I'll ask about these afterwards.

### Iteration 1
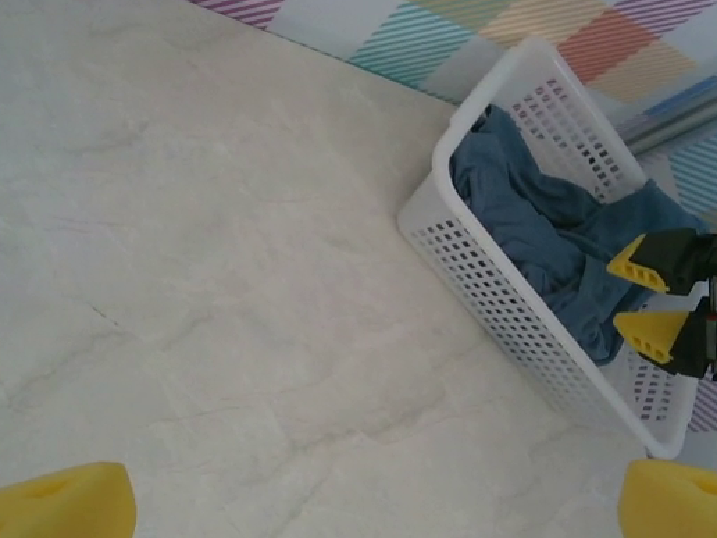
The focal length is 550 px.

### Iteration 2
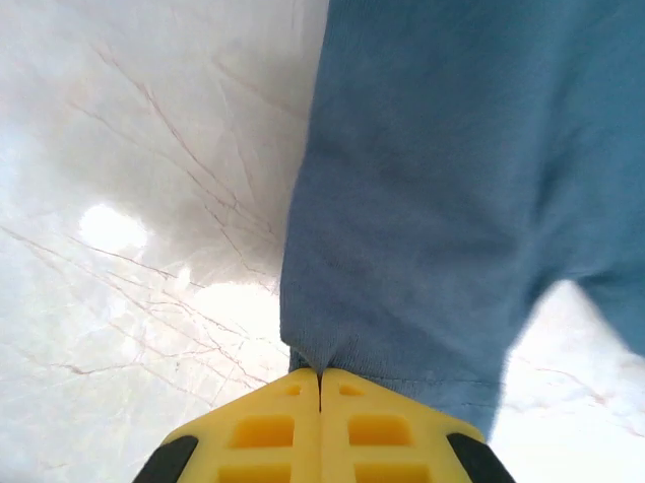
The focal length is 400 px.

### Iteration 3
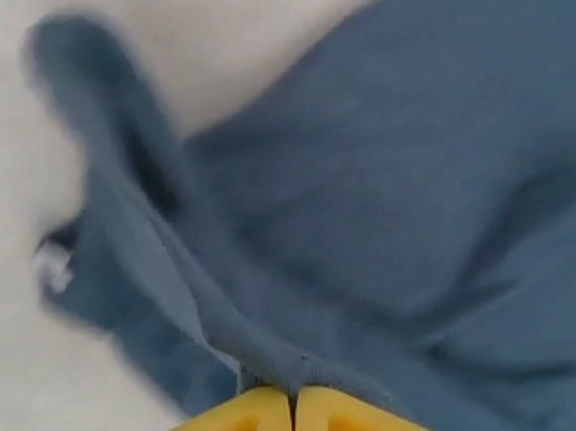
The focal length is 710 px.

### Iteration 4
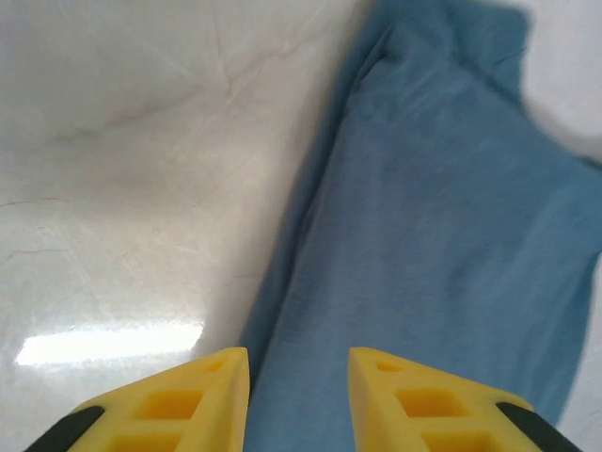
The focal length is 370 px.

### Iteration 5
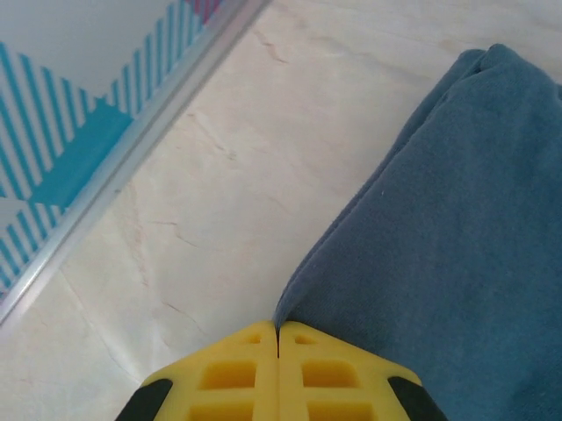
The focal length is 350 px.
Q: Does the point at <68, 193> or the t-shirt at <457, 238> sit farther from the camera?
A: The point at <68, 193>
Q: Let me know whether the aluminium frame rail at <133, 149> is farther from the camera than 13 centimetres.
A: Yes
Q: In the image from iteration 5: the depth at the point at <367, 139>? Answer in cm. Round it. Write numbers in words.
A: Sixteen centimetres
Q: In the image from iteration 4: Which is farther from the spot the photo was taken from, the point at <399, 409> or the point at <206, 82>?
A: The point at <206, 82>
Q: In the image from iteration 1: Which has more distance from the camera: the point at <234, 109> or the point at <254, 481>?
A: The point at <234, 109>
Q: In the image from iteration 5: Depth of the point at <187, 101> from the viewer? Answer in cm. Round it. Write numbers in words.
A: Twenty centimetres
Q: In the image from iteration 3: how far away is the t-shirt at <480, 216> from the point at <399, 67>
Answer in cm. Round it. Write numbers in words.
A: Ten centimetres
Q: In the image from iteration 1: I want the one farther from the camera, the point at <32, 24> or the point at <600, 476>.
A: The point at <600, 476>
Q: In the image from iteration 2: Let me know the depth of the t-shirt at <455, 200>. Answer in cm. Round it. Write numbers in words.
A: Twelve centimetres
